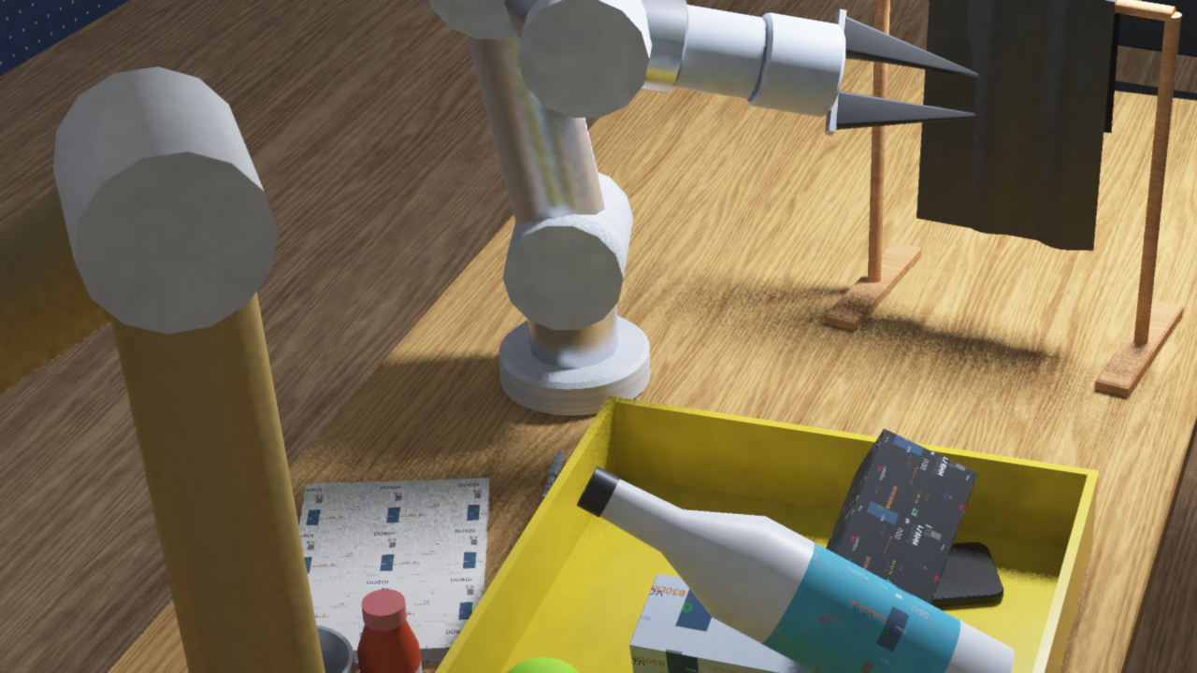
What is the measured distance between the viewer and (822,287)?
2.165m

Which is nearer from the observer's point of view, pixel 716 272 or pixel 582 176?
pixel 582 176

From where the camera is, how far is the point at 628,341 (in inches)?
79.61

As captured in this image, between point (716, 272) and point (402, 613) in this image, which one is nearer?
point (402, 613)

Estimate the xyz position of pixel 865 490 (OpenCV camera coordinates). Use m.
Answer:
(0.189, 0.109, 1.608)

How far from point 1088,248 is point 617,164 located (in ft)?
1.917

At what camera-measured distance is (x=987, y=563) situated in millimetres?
1760

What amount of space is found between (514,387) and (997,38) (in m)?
0.516

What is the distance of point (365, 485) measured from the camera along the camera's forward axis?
188.0 cm

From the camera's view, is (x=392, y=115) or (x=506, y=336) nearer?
(x=506, y=336)

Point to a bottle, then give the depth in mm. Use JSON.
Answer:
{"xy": [796, 591], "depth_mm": 1473}

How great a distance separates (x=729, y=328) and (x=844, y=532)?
54.2 centimetres

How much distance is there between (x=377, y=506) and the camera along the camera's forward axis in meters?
1.853

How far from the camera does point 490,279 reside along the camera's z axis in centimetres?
220.1

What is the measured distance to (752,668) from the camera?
156.9 centimetres

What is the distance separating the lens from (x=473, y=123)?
15.320ft

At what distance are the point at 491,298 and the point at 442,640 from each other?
0.540 metres

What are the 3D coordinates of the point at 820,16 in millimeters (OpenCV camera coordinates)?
(499, -719, 5092)
